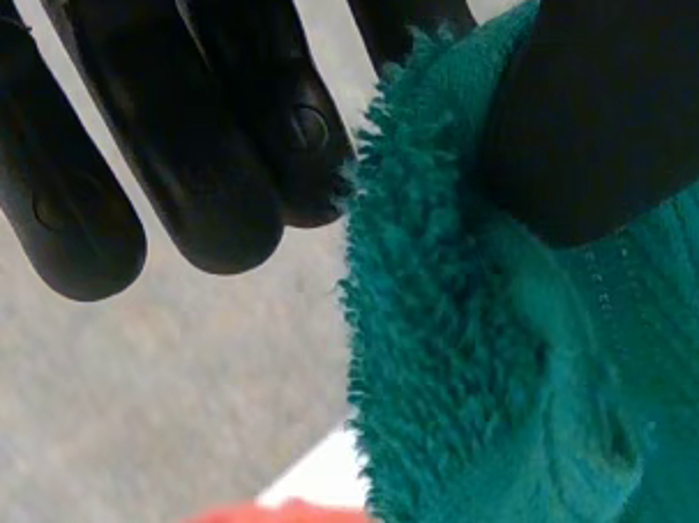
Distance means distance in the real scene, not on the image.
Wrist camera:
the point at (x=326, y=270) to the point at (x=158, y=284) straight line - 0.120 metres.
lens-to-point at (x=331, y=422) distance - 0.671 metres.
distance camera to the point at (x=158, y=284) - 0.632 metres.
